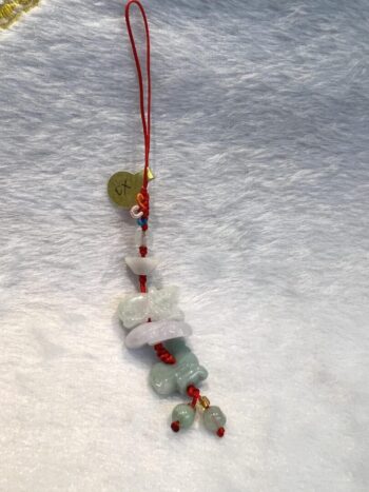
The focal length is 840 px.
**how long the white jade donut in real life
(Unit: millimeters) Digits only.**
20

